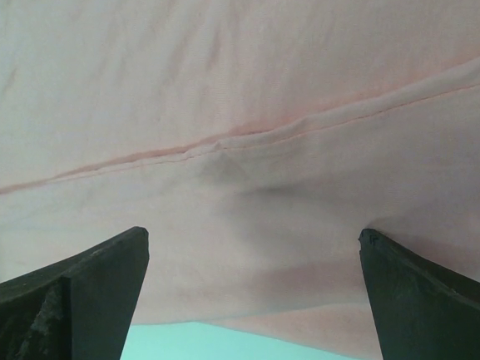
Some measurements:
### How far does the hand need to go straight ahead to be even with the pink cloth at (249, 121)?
About 1.7 in.

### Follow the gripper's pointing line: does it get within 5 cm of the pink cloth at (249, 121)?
Yes.

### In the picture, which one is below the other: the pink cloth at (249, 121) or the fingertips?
The fingertips.

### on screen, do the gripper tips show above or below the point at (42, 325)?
Above.

